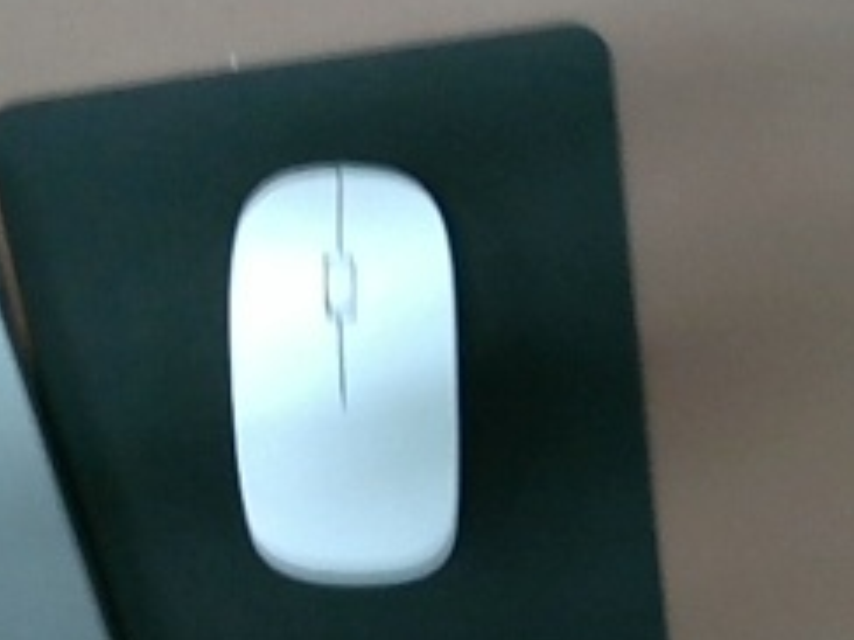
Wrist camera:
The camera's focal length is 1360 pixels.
The longest visible dimension of the white mouse @ (344, 288) is 0.11 metres.
The breadth of the white mouse @ (344, 288) is about 0.06 metres.
